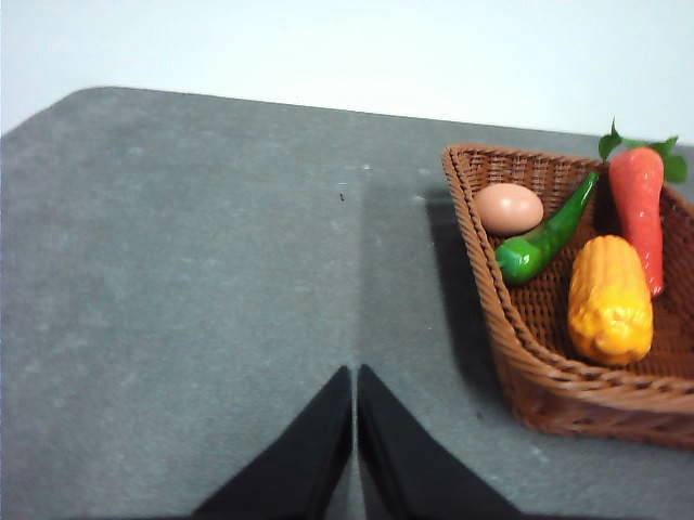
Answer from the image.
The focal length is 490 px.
Prompt: Which is the far one, the green pepper at x=542, y=242 or the basket at x=510, y=326?
Response: The green pepper.

Prompt: The point at x=124, y=57: more than 1000 mm from the lens or not?
Response: No.

Prompt: Can you tell how much farther the camera is from the carrot at x=640, y=211 than from the corn at x=609, y=300?
Response: Around 117 mm.

Prompt: Can you tell how far the egg at x=509, y=209 is from the camera?
Response: Around 401 mm.

Prompt: Relative to the camera, is the point at x=455, y=221 nearer than the point at x=390, y=420?
Response: No.

Prompt: How far is the point at x=608, y=230 from me, looking through this camera?
Response: Around 442 mm.

Prompt: How much farther into the scene does the point at x=322, y=150 lie than the point at x=390, y=296?
Response: Around 219 mm.

Prompt: How far is the corn at x=609, y=300 from the egg at x=509, y=209?
Response: Around 142 mm.

